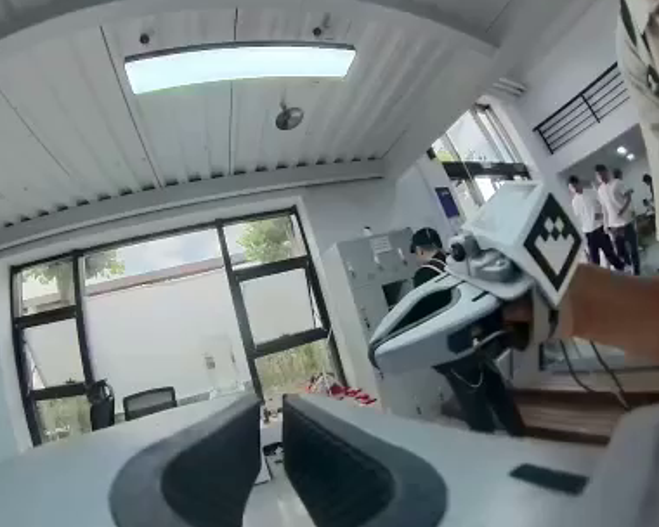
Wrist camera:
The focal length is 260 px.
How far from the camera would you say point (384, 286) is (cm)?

It's 245 cm away.

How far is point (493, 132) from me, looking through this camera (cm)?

Estimated at 577 cm.

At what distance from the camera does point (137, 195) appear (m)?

Its depth is about 2.10 m.

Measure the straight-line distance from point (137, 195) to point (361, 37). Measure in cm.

I get 238 cm.

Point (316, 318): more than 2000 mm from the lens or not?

Yes.

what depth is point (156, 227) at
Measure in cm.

234 cm, roughly.

